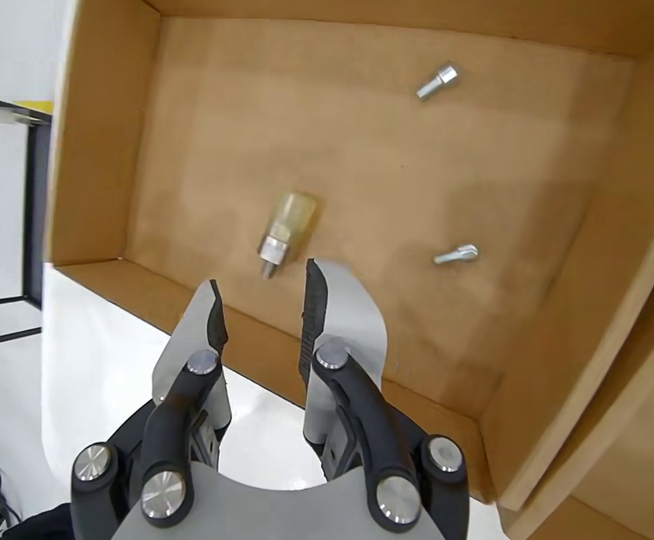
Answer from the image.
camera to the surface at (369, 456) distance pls Around 6.9cm.
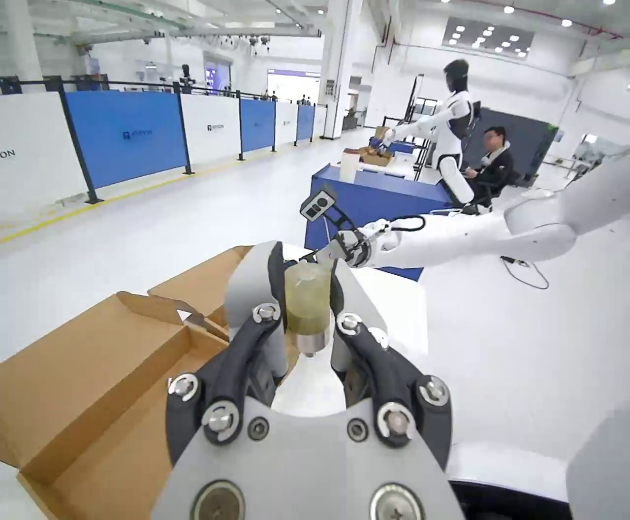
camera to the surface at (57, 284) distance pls Around 137.9cm.
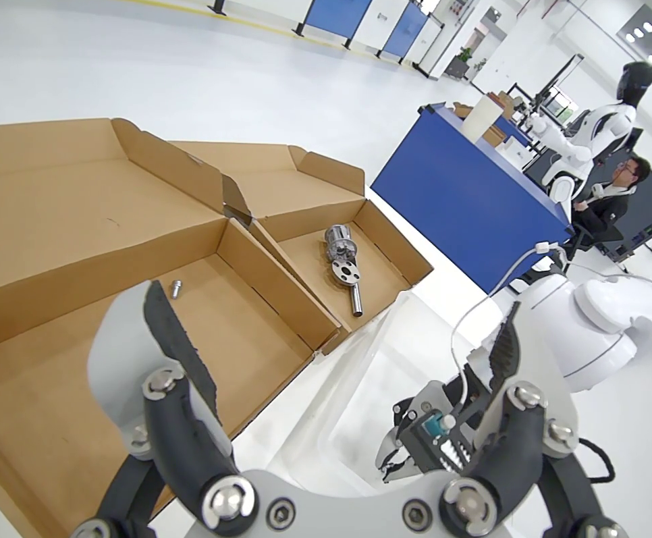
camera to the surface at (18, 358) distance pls Around 28.2cm.
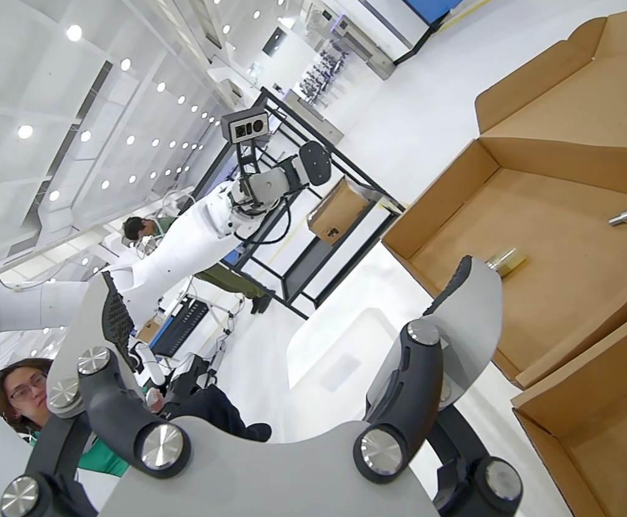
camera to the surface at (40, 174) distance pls Around 362.3cm.
